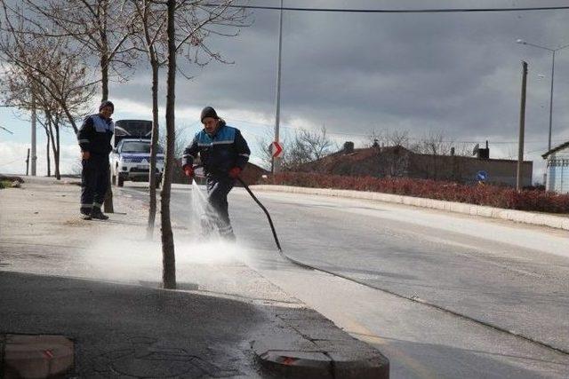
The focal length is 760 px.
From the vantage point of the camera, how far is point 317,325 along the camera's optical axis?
18.6 feet

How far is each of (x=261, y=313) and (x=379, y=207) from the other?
17.4 m

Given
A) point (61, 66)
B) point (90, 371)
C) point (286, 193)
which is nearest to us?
point (90, 371)

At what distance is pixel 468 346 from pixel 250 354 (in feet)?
6.01

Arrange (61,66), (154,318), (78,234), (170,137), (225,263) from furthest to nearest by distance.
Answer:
(61,66) → (78,234) → (225,263) → (170,137) → (154,318)

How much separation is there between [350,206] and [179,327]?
57.7ft

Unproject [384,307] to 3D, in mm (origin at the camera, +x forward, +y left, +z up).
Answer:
(7164, -949, -1121)

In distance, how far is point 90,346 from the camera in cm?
471

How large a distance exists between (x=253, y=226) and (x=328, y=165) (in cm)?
5389

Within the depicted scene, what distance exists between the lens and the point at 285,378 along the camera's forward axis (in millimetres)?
4535

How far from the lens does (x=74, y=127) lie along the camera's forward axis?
45.9 feet

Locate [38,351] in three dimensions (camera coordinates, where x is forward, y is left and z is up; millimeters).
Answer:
(4277, 1392, -916)

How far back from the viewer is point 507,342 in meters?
5.96

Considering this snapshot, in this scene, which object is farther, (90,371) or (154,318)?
(154,318)

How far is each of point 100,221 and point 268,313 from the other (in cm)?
790

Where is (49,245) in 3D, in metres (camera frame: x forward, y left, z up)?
(9.77, 3.04, -0.72)

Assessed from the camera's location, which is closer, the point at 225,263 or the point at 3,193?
the point at 225,263

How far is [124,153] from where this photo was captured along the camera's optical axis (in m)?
30.8

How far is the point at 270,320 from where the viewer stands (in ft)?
19.1

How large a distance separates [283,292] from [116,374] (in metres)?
3.09

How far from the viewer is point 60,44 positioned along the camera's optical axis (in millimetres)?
16078

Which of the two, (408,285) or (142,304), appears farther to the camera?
(408,285)

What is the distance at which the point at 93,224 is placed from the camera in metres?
12.8
